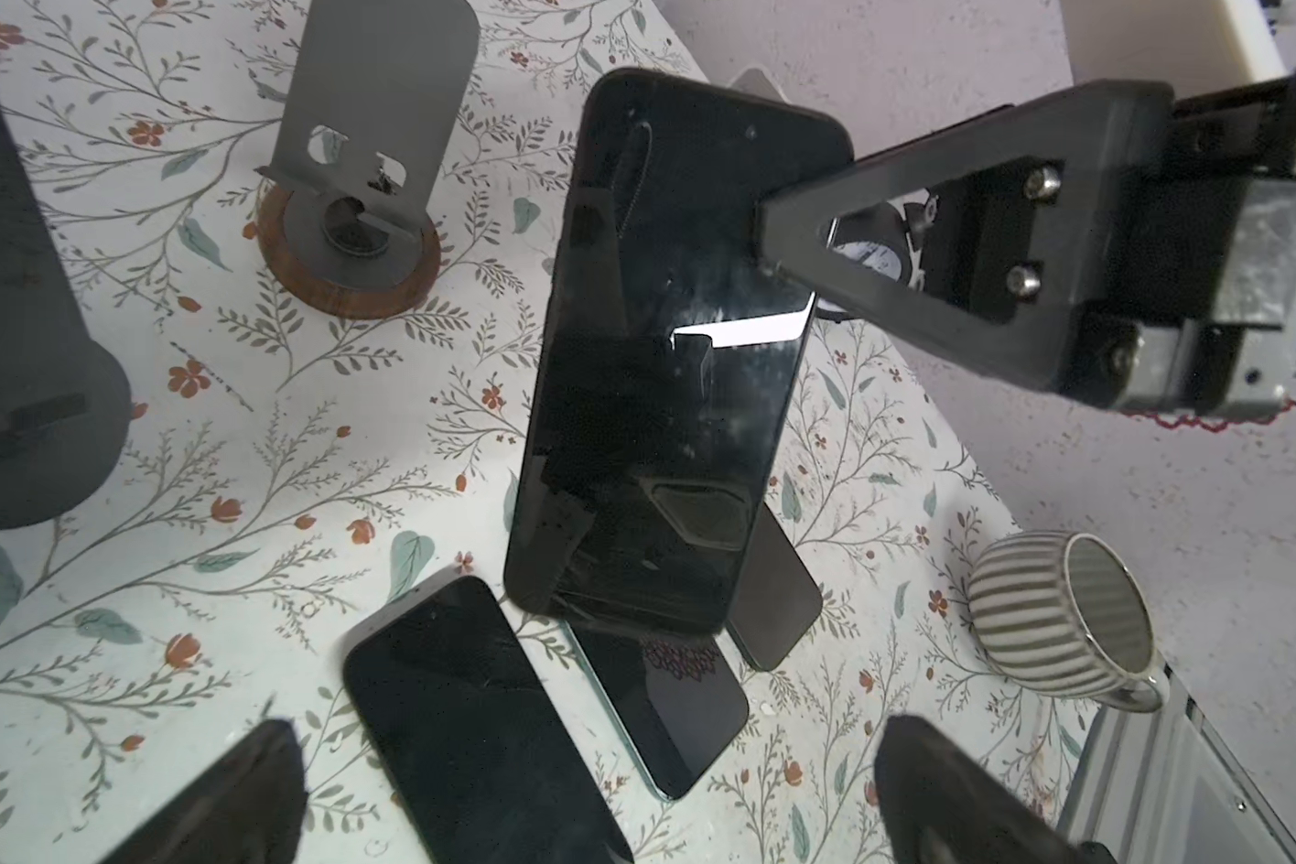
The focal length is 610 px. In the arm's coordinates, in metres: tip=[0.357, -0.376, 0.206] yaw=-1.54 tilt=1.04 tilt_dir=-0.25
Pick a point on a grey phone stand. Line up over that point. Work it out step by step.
Grey phone stand: at (374, 106)
Where the gripper would land: (388, 766)
Offset right in the image ≈ -0.056 m
Offset up in the image ≈ 0.237 m
Image right, in the arm's axes = (cos(yaw), sin(yaw)) = (cos(-1.54), sin(-1.54)) = (0.031, -1.000)
Image up, in the arm's axes = (-sin(yaw), cos(yaw)) = (1.000, 0.031)
Move = offset right × image right + offset up × image up = -0.056 × (0.031, -1.000) + 0.237 × (1.000, 0.031) = (0.235, 0.063) m
Target = tip + move = (0.357, -0.376) + (0.235, 0.063) = (0.592, -0.313) m
Length of the move = √(0.235² + 0.063²) = 0.243 m
Lined up before the move (within 0.02 m)? 0.243 ≥ 0.02, so no
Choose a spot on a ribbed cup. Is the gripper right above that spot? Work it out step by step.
Ribbed cup: at (1058, 610)
Where the gripper would land: (388, 766)
Offset right in the image ≈ 0.387 m
Offset up in the image ≈ 0.076 m
Image right, in the arm's axes = (cos(yaw), sin(yaw)) = (cos(-1.54), sin(-1.54)) = (0.031, -1.000)
Image up, in the arm's axes = (-sin(yaw), cos(yaw)) = (1.000, 0.031)
Move = offset right × image right + offset up × image up = 0.387 × (0.031, -1.000) + 0.076 × (1.000, 0.031) = (0.088, -0.385) m
Target = tip + move = (0.357, -0.376) + (0.088, -0.385) = (0.445, -0.761) m
Length of the move = √(0.088² + (-0.385)²) = 0.395 m
Lined up (within 0.02 m)? 0.395 ≥ 0.02, so no
